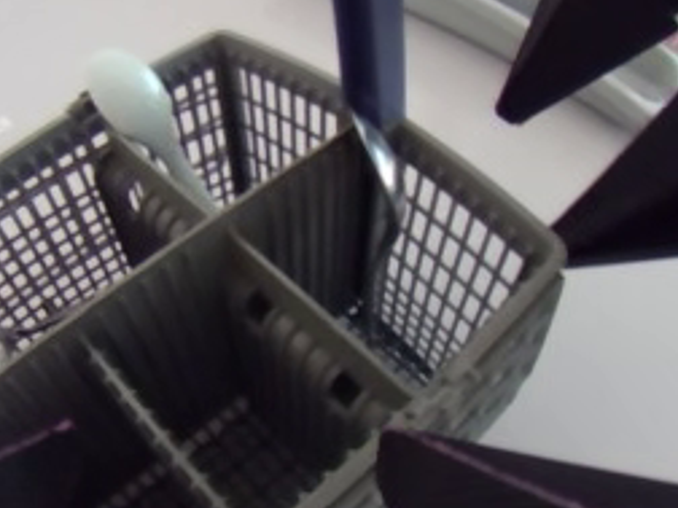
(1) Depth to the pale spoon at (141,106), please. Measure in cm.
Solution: ~18.7 cm
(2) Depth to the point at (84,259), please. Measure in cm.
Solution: ~21.2 cm
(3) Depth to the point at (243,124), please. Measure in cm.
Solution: ~22.8 cm
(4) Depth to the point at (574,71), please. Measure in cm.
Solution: ~20.2 cm
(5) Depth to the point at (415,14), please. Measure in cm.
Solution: ~43.0 cm
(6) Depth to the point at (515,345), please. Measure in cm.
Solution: ~16.8 cm
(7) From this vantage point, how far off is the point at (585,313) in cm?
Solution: ~28.4 cm
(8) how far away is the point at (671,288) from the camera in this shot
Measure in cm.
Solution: ~29.5 cm
